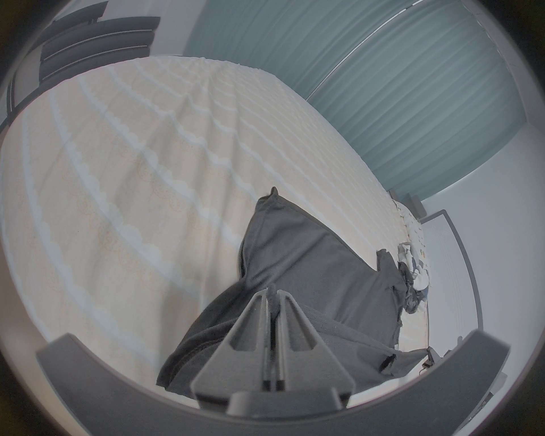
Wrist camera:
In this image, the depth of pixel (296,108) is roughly 0.616m.
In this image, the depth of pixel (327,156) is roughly 0.506m.
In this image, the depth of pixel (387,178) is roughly 1.362m.
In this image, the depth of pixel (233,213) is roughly 0.184m.
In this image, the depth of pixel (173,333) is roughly 0.095m.
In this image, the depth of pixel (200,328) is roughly 0.104m.
